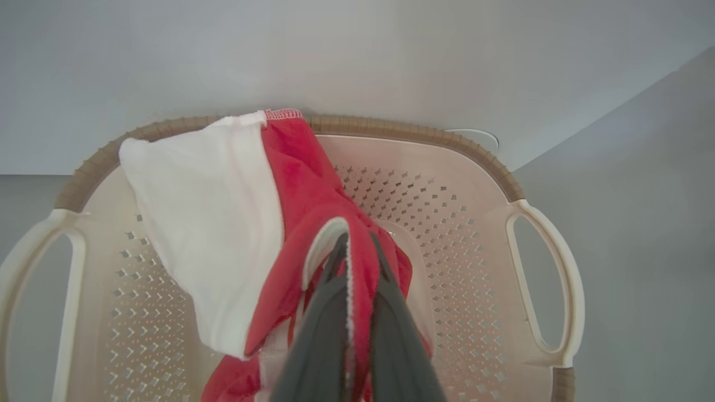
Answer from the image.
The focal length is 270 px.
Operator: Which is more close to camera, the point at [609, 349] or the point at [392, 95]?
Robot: It's the point at [392, 95].
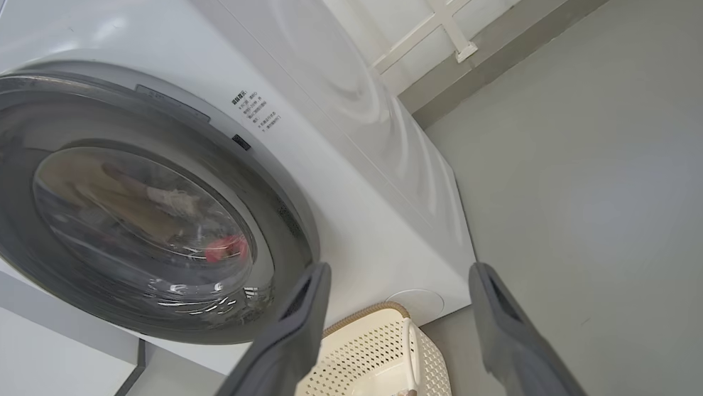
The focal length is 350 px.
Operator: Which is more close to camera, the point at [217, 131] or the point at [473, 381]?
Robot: It's the point at [217, 131].
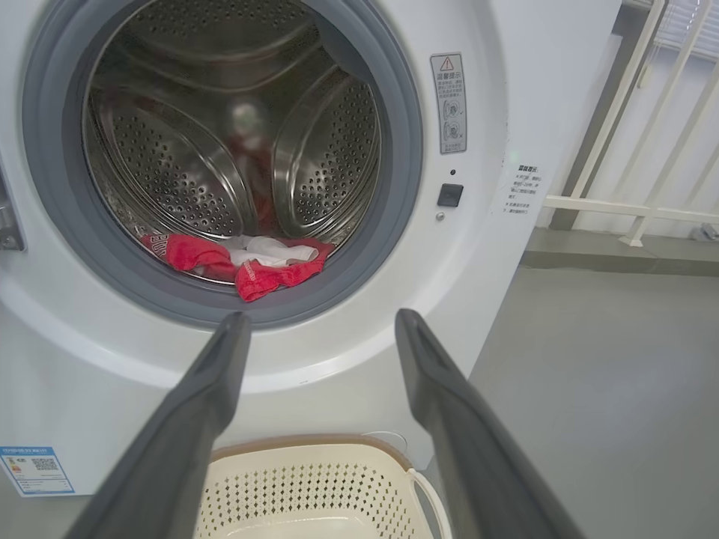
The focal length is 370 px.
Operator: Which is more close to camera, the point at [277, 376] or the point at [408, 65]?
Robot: It's the point at [408, 65].
